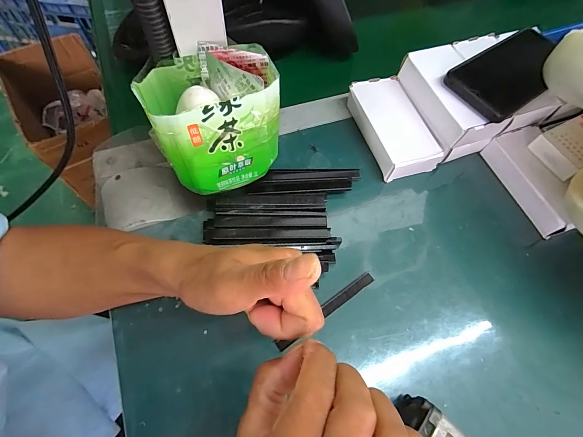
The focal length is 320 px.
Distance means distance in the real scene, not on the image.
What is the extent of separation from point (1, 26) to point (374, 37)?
1362mm

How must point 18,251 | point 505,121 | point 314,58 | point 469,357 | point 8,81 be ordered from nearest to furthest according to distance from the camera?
1. point 18,251
2. point 469,357
3. point 505,121
4. point 314,58
5. point 8,81

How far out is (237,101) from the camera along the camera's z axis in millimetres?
233

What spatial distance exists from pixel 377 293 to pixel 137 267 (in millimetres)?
212

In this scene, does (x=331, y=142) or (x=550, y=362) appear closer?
(x=550, y=362)

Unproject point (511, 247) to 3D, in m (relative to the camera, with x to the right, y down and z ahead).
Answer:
(0.237, 0.031, 0.343)

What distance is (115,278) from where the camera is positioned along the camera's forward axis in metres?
0.23

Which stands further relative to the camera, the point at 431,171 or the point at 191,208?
the point at 431,171

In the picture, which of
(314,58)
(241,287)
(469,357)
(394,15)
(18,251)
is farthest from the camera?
(394,15)

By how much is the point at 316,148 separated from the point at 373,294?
0.590 feet

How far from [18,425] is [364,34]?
71.4 centimetres

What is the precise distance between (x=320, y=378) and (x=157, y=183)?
11.04 inches

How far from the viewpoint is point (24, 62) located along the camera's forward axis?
98.5cm

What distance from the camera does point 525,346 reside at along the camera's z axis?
297 mm

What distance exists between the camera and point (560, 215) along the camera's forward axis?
33.2 cm

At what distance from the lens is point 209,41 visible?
254 mm

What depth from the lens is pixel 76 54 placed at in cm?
105.8

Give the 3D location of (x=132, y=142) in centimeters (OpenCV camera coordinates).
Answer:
(-18.3, -8.8, 36.7)

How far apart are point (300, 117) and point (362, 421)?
13.60 inches

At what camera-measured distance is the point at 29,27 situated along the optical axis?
1.12m

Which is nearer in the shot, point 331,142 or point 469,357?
point 469,357

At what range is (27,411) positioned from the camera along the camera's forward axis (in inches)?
13.09

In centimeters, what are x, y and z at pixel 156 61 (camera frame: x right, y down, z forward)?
(-10.9, -12.7, 25.8)
